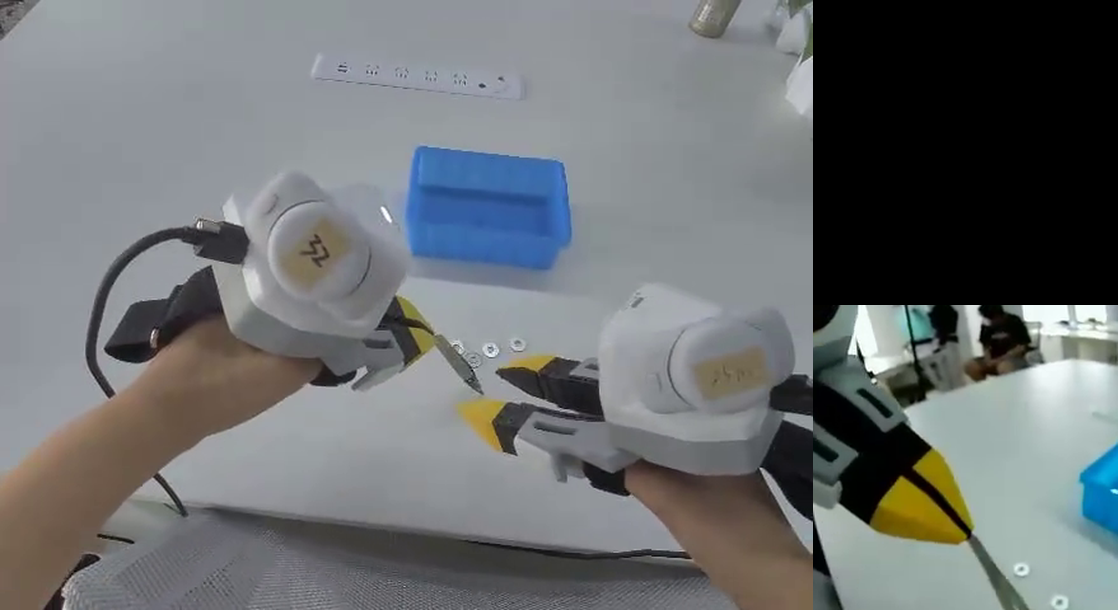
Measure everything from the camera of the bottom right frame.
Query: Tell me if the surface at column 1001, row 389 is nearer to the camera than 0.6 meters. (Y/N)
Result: N.
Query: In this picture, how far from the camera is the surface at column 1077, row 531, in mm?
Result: 257 millimeters.
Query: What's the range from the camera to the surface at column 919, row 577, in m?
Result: 0.244 meters.
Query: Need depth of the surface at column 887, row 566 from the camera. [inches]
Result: 10.3 inches.
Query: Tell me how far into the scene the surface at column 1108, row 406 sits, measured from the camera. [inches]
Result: 21.8 inches.
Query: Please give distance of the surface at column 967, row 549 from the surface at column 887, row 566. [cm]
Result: 9.2 centimeters.
